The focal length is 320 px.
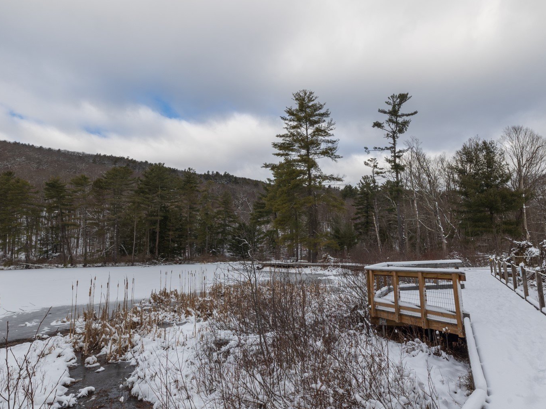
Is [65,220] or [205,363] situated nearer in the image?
[205,363]

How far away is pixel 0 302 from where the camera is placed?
45.8 ft

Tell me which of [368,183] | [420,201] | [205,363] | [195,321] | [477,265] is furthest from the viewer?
[368,183]

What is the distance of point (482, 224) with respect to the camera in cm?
2389

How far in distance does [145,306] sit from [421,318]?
10.6 meters

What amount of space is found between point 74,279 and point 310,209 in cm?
1749

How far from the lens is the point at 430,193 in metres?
30.2

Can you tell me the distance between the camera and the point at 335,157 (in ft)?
85.8

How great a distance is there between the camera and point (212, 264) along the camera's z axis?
1350 inches

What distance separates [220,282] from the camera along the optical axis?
12.7 metres

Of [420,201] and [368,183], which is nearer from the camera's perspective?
[420,201]

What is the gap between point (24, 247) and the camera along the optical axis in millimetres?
39300

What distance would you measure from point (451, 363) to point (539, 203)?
32.0 metres

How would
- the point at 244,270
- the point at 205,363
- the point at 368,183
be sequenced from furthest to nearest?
1. the point at 368,183
2. the point at 244,270
3. the point at 205,363

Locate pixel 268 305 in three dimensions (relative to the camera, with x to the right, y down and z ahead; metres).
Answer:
(-0.11, 2.62, 8.23)

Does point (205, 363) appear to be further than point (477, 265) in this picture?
No

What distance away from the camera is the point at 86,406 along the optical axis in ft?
18.4

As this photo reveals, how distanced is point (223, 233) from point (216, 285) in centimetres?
2944

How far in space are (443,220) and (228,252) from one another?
28.4 meters

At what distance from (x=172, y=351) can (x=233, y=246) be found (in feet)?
87.8

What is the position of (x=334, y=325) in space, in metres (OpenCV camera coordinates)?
(1.54, 3.03, 7.85)

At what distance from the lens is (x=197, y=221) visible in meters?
42.5

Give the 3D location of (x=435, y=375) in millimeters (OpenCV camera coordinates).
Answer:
(2725, 2873, 5197)
